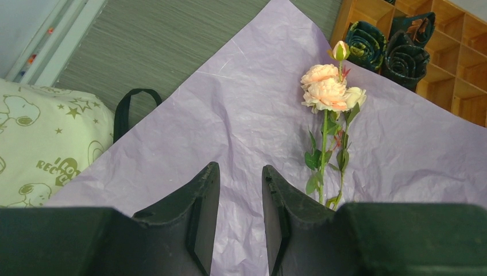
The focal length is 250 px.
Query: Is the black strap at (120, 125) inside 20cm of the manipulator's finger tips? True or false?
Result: False.
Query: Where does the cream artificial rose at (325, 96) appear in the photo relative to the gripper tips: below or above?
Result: Above.
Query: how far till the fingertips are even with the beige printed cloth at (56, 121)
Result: 11.1cm.
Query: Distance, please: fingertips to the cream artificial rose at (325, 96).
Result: 27.8cm.
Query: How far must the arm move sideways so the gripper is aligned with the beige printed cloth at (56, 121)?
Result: Left 20.7cm.
